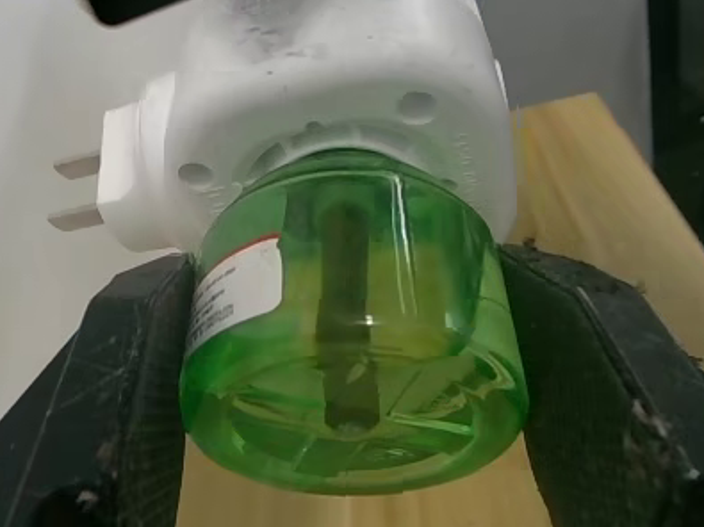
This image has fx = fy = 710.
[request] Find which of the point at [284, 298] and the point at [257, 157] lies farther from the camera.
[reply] That's the point at [257, 157].
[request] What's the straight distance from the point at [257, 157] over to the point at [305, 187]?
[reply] It's about 14 mm.
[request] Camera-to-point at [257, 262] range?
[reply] Maybe 79 mm.
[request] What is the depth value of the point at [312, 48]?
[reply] It's about 88 mm away.
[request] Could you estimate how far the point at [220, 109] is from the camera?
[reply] About 90 mm.
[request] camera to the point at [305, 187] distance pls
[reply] I'd estimate 85 mm.
